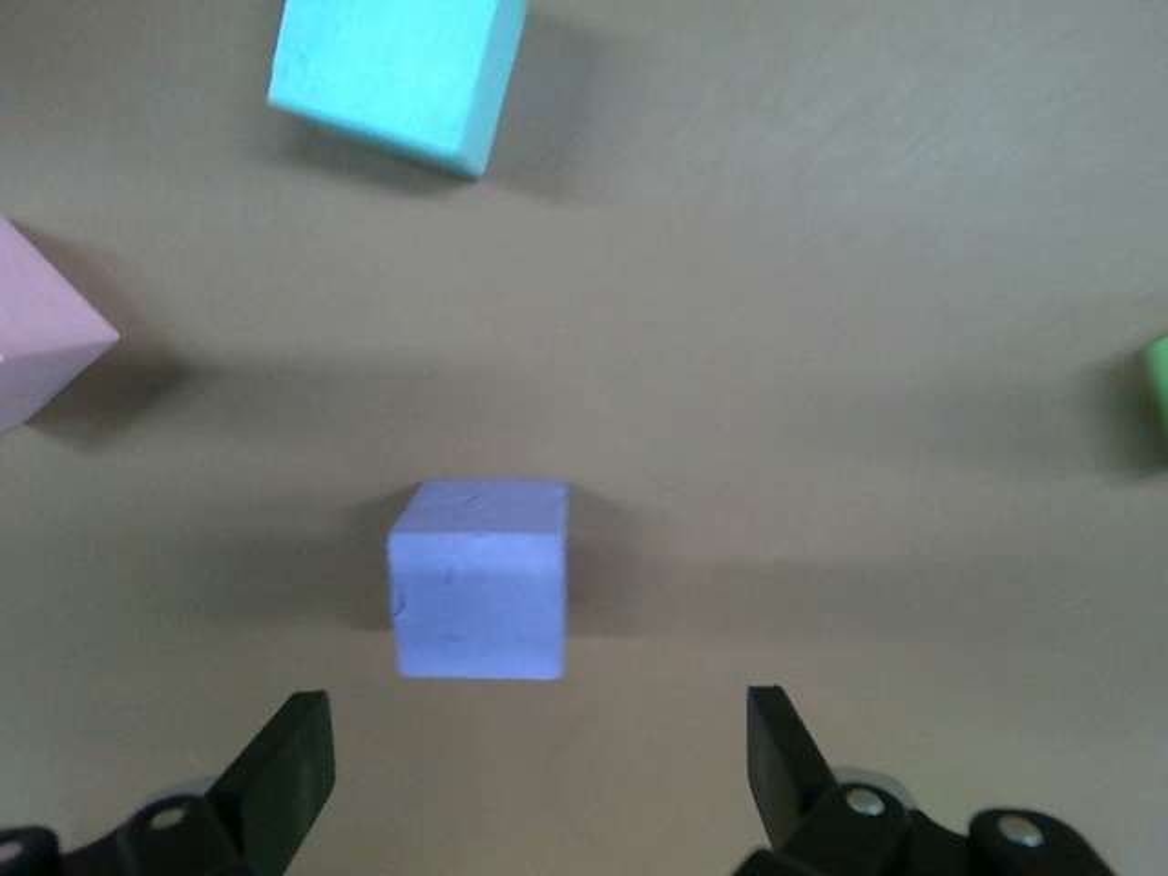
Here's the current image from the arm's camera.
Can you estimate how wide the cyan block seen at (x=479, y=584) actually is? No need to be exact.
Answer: 0.06 metres
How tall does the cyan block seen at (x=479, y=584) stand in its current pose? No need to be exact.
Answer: 0.07 metres
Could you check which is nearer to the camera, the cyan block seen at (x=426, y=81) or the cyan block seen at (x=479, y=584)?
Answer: the cyan block seen at (x=426, y=81)
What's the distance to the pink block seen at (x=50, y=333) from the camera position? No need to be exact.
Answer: 0.25 metres
